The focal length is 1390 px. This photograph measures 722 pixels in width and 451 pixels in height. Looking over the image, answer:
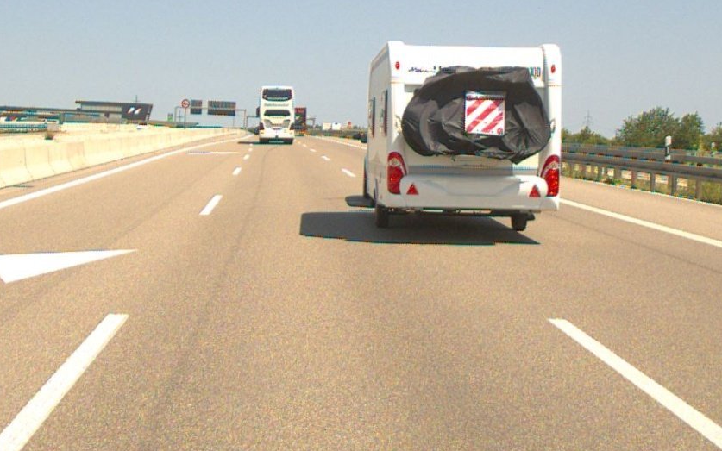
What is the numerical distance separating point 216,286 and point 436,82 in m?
4.67

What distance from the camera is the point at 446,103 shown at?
1646cm

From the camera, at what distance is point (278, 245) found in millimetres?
17418

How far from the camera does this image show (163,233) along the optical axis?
61.7ft

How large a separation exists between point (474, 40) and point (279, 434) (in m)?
12.6

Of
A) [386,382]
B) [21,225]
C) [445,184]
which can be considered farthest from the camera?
[21,225]

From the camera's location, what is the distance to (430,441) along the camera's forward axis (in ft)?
22.3

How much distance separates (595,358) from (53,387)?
355 centimetres

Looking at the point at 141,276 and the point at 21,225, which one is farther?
the point at 21,225

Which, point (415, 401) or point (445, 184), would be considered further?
point (445, 184)

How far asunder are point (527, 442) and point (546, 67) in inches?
399

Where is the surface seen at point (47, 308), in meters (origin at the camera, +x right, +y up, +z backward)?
(-2.56, -0.64, -11.37)

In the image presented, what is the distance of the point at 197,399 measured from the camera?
7739 mm

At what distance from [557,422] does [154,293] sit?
18.9 ft

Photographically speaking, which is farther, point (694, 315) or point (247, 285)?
point (247, 285)

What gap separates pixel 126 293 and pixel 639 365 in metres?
5.09

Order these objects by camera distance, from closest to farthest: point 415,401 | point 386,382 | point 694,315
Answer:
point 415,401 < point 386,382 < point 694,315

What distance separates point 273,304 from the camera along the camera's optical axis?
1183cm

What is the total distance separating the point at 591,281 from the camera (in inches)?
547

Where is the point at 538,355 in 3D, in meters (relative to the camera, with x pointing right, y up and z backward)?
(1.18, -0.82, -9.38)

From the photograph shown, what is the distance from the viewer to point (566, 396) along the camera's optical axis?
8.03 meters

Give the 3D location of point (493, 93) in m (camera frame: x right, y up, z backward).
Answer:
(1.57, 1.49, -16.44)

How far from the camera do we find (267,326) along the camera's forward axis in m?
10.6
